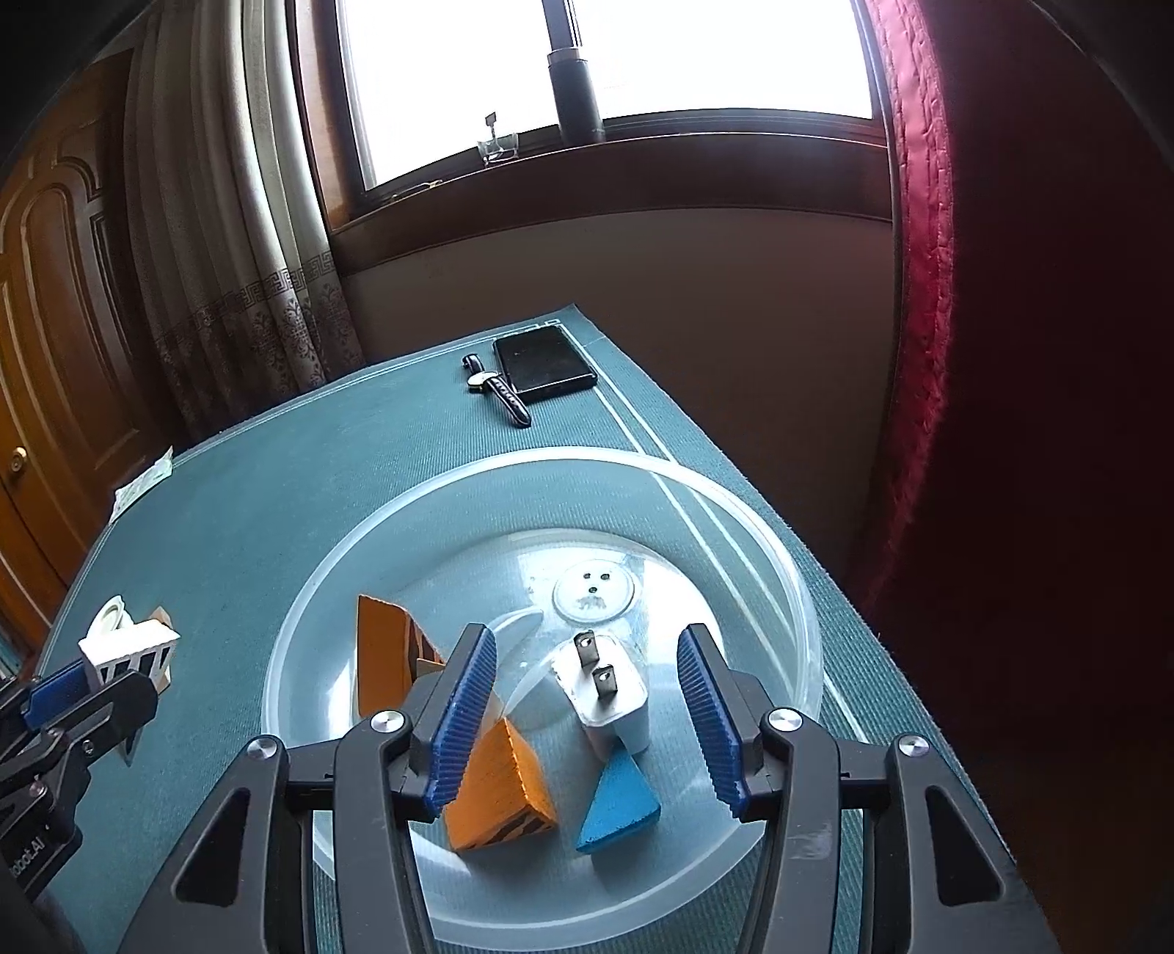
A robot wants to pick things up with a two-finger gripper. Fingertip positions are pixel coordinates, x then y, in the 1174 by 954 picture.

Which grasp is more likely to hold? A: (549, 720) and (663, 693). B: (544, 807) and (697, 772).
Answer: A

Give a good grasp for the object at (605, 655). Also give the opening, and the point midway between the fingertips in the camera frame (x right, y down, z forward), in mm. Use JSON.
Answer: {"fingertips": [[556, 748], [672, 734]], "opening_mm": 38, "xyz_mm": [8, 72, 133]}

